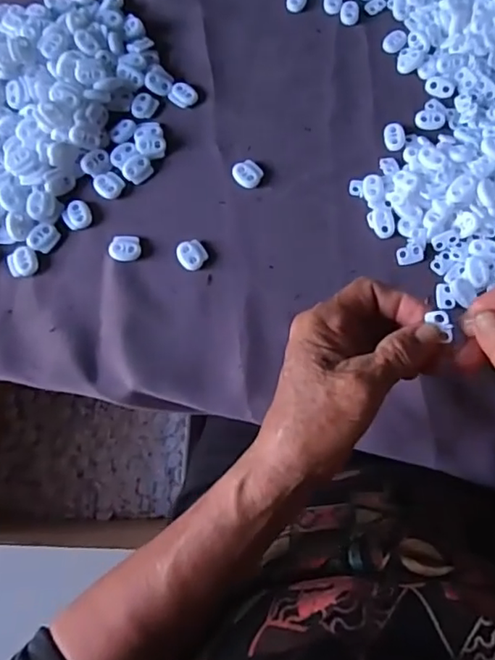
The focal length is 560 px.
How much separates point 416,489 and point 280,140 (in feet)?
0.895

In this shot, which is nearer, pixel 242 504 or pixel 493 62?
pixel 242 504

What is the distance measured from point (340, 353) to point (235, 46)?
30.3cm

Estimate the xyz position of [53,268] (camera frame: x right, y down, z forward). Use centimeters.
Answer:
(-13.8, -4.5, 41.3)

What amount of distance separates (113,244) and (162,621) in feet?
0.787

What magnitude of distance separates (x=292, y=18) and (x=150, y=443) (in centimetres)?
63.5

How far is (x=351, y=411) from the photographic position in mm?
264

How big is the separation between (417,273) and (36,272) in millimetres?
272

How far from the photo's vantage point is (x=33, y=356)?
0.398 meters

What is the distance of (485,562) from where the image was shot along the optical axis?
32.9 centimetres

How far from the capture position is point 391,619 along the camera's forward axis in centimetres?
27.6

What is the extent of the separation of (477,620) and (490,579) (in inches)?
1.89

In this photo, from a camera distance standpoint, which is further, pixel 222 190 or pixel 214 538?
pixel 222 190

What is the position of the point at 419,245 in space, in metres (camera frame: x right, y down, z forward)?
(0.123, -0.060, 0.388)

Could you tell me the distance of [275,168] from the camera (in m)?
0.418

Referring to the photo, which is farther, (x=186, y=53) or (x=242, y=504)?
(x=186, y=53)

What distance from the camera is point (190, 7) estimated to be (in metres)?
0.460

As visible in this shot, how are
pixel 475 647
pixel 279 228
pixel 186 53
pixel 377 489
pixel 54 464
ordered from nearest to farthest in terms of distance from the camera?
pixel 475 647
pixel 377 489
pixel 279 228
pixel 186 53
pixel 54 464

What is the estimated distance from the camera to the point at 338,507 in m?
0.366

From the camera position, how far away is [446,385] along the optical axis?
1.182 ft

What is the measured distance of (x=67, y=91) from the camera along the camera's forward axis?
1.365ft

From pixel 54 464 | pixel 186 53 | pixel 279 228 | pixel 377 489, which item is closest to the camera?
pixel 377 489

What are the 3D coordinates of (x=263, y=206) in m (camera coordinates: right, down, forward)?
(0.012, -0.092, 0.411)
